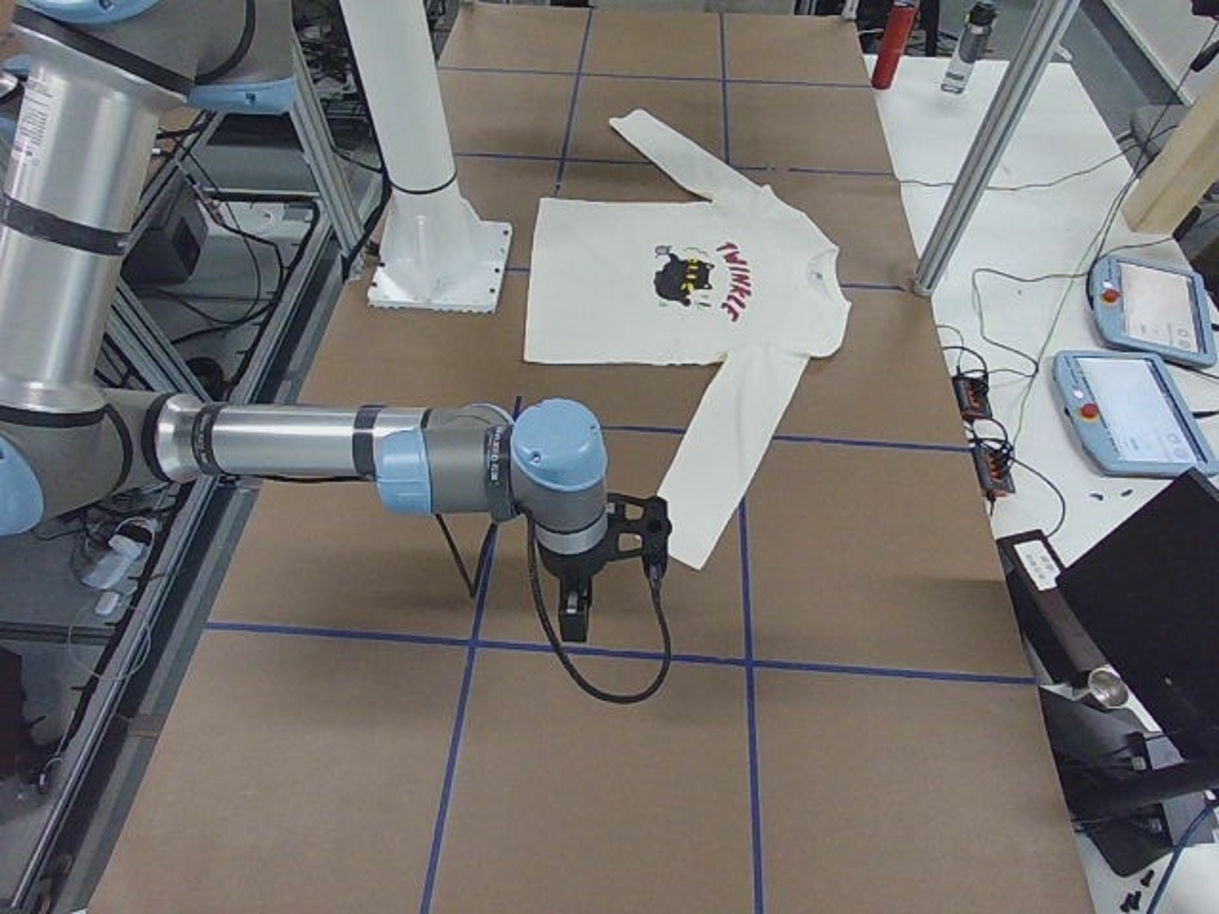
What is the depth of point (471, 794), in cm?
91.0
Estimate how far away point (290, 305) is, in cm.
246.1
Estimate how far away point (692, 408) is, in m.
1.273
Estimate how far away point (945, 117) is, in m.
2.032
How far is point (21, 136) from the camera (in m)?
0.534
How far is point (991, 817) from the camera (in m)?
0.893
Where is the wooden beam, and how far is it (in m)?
(1183, 174), 1.591 m
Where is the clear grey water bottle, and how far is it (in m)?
(974, 37), 1.968 m
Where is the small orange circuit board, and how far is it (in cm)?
(970, 389), 138.6 cm
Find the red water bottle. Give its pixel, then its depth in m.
(898, 31), 1.967 m
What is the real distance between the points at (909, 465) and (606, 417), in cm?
52.8
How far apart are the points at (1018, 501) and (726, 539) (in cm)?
57.9
